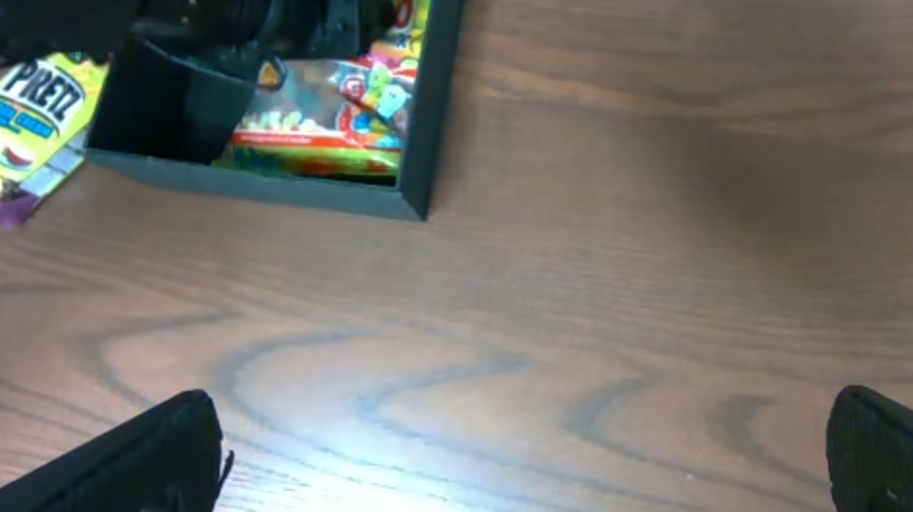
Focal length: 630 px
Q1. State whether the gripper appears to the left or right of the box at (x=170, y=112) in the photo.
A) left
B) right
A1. B

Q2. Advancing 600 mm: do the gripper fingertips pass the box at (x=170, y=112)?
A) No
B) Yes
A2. B

